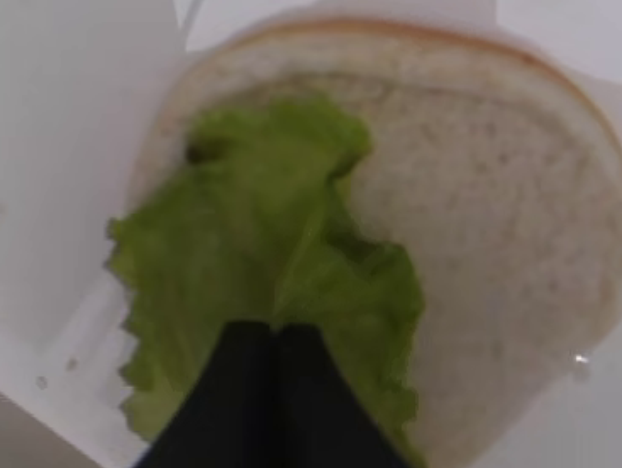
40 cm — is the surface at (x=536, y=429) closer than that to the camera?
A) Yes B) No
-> A
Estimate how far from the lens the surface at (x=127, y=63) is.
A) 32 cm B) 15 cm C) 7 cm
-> B
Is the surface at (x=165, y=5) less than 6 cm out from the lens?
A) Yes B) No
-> B
